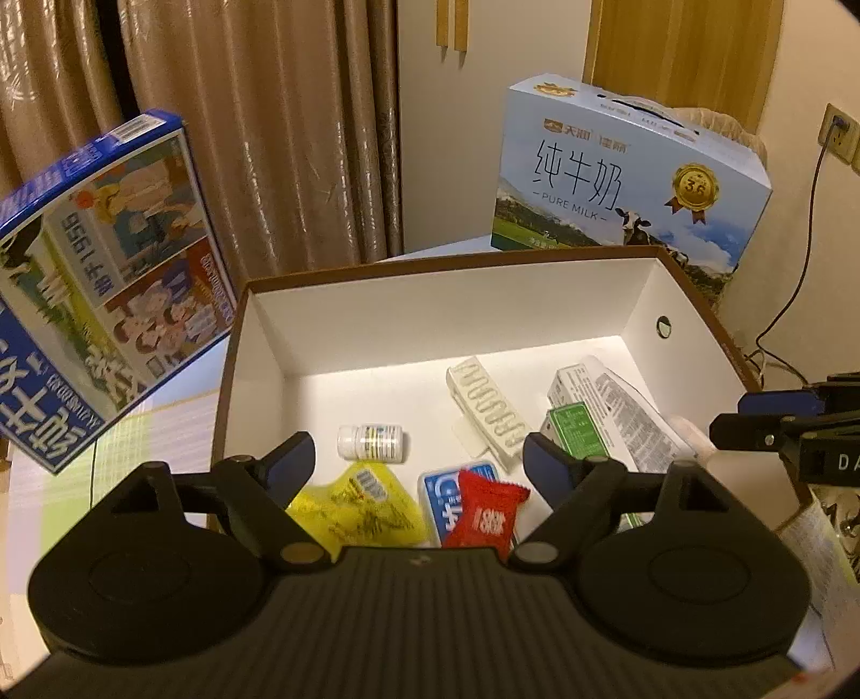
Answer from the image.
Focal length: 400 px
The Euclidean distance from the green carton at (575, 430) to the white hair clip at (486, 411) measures 2.6 inches.
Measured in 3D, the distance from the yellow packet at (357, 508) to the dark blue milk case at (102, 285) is 10.2 inches.
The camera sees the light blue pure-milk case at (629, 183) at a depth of 12.8 inches.
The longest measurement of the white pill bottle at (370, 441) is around 2.0 inches.
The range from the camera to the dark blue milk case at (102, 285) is 9.5 inches.
